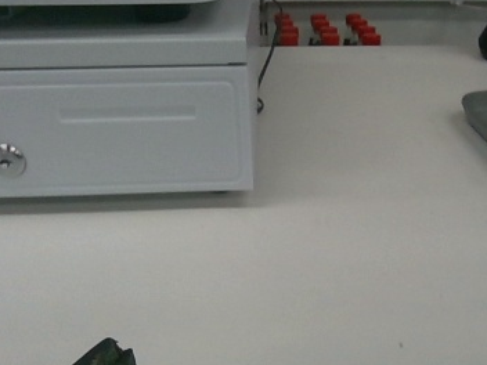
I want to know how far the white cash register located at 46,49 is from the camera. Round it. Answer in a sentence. From the viewpoint of this photo, the white cash register located at 46,49 is 31 centimeters away.
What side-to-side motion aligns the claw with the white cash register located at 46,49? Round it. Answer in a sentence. The left/right displacement of the white cash register located at 46,49 relative to the tool tip is 15 centimeters to the left.
